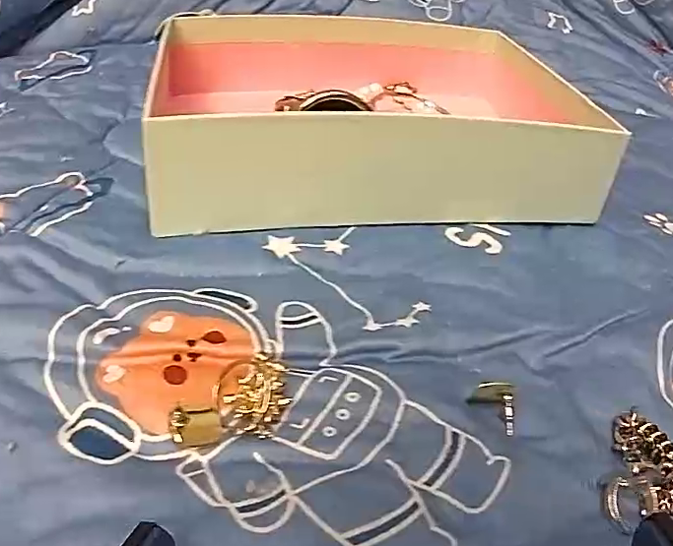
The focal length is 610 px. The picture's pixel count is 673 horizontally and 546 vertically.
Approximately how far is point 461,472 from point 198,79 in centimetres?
27.4

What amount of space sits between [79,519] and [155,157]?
0.13m

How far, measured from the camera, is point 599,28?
1.622 ft

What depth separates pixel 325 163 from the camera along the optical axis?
8.72 inches

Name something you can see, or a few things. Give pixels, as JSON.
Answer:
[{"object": "dark round watch", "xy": [328, 101]}]

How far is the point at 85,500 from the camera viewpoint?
12.8 cm

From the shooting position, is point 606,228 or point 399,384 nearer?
point 399,384

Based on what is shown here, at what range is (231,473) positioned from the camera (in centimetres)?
14.1

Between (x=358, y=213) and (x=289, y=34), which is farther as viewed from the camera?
(x=289, y=34)

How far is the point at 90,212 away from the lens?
9.12 inches

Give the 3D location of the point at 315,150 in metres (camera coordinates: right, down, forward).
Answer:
(-0.008, -0.045, 0.217)

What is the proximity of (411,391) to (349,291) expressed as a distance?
0.05 metres

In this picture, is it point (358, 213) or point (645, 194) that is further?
point (645, 194)

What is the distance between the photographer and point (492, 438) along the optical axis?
0.527ft

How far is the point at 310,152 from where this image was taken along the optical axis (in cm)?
21.8

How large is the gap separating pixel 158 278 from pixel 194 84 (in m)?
0.18

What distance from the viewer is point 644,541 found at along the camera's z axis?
97mm

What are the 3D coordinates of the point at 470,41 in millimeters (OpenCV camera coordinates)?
(79, -146, 351)
